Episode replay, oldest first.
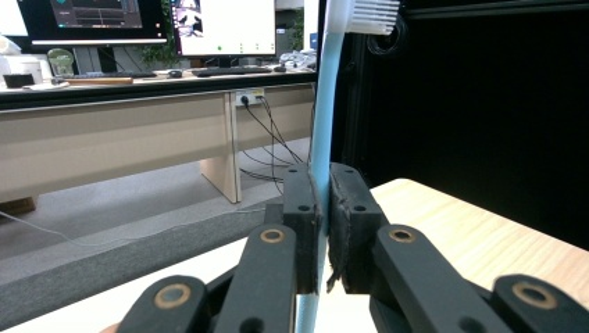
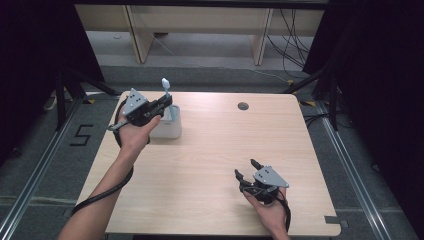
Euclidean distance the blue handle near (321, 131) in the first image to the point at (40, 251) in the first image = 184 cm
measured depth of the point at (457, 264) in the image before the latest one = 42 cm
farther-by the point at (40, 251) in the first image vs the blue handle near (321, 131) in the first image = 132 cm
